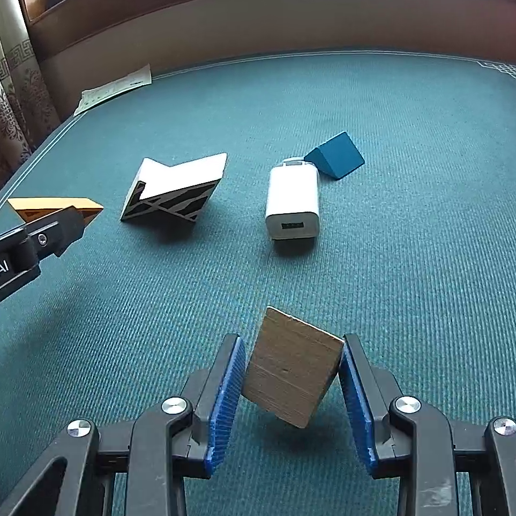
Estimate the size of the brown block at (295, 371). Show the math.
Physical size ≈ 2.9 cm
Edges: (253, 352), (328, 387)
Apparent size = √((328 − 253)² + (387 − 352)²) = 83 px
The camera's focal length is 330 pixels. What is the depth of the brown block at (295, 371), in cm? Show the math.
Distance = focal length × physical size ÷ apparent size = 330 × 2.9 ÷ 83 = 11.5 cm
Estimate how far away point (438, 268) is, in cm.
16.4
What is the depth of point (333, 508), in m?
0.10
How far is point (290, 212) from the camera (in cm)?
17.4
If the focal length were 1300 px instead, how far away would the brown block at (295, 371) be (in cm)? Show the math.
Distance = focal length × physical size ÷ apparent size = 1300 × 2.9 ÷ 83 = 45.4 cm
